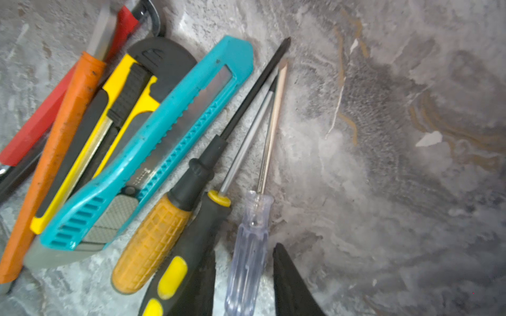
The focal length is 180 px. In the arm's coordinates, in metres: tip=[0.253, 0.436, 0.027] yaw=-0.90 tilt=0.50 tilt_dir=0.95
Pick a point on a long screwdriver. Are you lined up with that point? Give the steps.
Long screwdriver: pixel (157, 234)
Going straight down, the gripper lands at: (241, 247)
Gap right in the image ≈ -0.043 m
Gap up in the image ≈ 0.011 m
Image right, in the arm's axes = (cos(yaw), sin(yaw)) = (cos(-0.90), sin(-0.90)) = (0.622, -0.783)
Image up, in the arm's axes = (-sin(yaw), cos(yaw)) = (0.783, 0.622)
Move = gap right × image right + gap up × image up = -0.043 × (0.622, -0.783) + 0.011 × (0.783, 0.622) = (-0.018, 0.041) m
Goal = tip + move = (0.253, 0.436) + (-0.018, 0.041) = (0.235, 0.477) m
Distance to move = √((-0.018)² + 0.041²) = 0.045 m
Lined up (within 0.02 m)? 0.045 ≥ 0.02, so no
